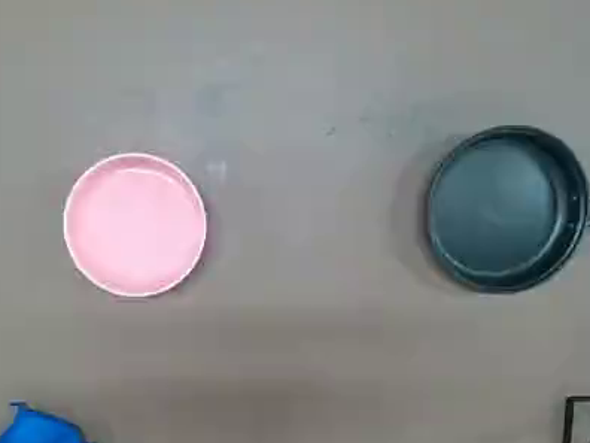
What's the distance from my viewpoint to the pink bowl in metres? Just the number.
0.573
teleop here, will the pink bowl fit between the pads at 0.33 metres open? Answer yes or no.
Yes
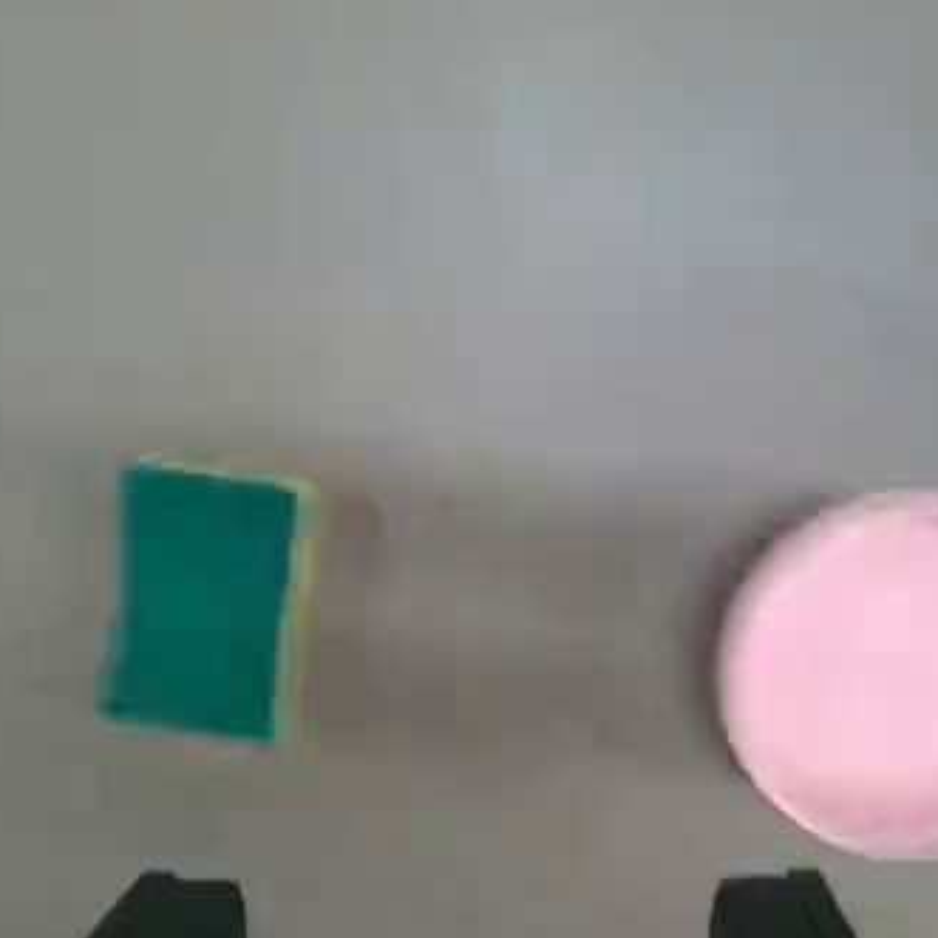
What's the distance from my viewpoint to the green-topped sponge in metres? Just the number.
0.414
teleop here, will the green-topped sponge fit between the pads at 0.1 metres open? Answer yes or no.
Yes
